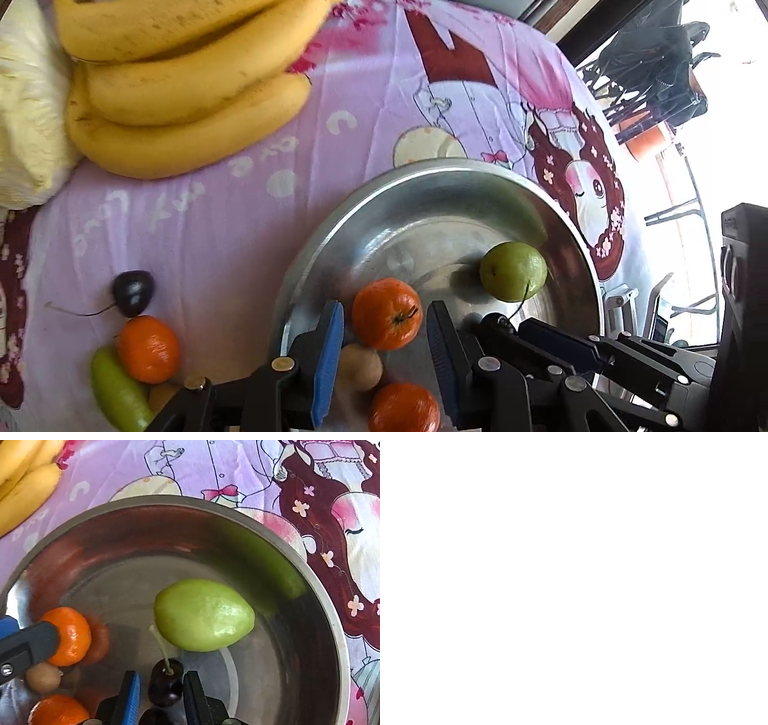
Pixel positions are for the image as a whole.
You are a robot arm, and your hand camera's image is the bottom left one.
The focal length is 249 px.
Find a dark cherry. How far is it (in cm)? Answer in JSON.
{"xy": [165, 687], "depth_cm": 12.0}
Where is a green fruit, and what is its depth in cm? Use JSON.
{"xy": [204, 615], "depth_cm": 12.0}
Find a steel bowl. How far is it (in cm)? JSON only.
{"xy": [154, 502], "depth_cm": 13.7}
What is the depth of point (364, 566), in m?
0.128
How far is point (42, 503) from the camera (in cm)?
20.3
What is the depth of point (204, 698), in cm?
9.3
